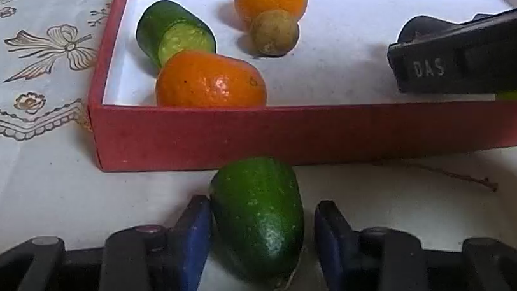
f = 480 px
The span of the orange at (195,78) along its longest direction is 4.3 centimetres.
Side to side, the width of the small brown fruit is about 2.6 centimetres.
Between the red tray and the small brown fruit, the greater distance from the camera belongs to the small brown fruit.
